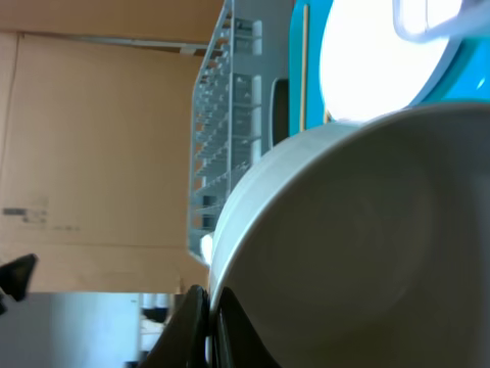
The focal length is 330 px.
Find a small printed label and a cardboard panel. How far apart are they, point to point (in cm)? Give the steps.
Small printed label: at (23, 213), depth ≈ 103.4 cm
Cardboard panel: at (90, 133), depth ≈ 106.3 cm
Difference across the image ≈ 32.3 cm
Depth difference = 106.3 - 103.4 = 2.9 cm
Distance = √(difference across the image² + depth difference²) = √(32.3² + 2.9²) = 32.4 cm
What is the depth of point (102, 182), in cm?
106.7
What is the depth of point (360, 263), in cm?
14.4
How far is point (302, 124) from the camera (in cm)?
48.2
